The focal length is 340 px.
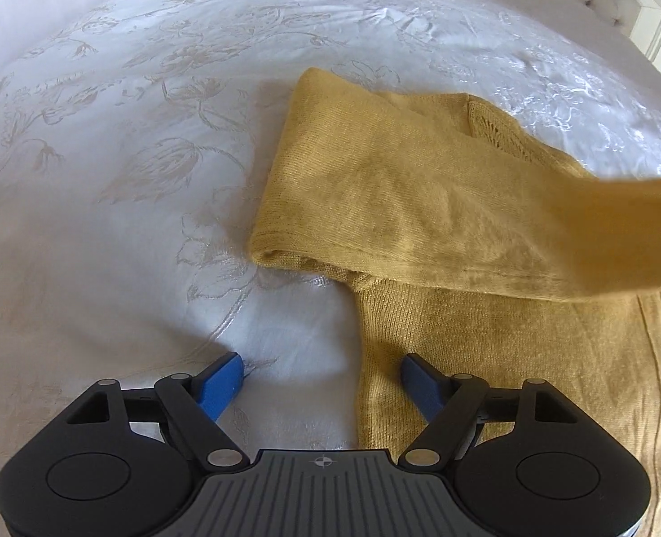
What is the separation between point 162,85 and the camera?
22.2cm

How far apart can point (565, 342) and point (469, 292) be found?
0.205 feet

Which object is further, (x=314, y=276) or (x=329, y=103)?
(x=329, y=103)

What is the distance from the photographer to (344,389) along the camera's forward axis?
0.124 metres

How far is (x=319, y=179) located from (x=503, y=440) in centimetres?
13.7

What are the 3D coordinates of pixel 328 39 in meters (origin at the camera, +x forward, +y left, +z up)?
(0.272, 0.000, 0.224)

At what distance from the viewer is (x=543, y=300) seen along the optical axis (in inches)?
5.92

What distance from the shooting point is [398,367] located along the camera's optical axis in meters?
0.130

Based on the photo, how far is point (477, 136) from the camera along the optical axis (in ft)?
0.674

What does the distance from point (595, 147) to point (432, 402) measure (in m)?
0.315

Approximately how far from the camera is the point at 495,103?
9.47 inches

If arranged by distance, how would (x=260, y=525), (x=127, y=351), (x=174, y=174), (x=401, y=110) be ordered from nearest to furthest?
1. (x=260, y=525)
2. (x=127, y=351)
3. (x=174, y=174)
4. (x=401, y=110)

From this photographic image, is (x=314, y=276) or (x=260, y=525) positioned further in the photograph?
(x=314, y=276)

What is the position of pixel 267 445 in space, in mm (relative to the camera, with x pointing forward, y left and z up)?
(111, 23, -65)

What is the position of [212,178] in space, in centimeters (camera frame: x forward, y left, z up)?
(16.8, 6.3, 4.9)

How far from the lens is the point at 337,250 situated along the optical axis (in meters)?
0.143

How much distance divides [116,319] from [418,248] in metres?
0.143

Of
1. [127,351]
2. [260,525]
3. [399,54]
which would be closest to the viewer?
[260,525]

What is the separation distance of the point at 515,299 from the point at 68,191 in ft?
0.866

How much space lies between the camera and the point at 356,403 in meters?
0.122

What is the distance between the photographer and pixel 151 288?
5.32 inches

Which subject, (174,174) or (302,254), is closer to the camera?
(302,254)

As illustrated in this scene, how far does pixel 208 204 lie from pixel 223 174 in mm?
21
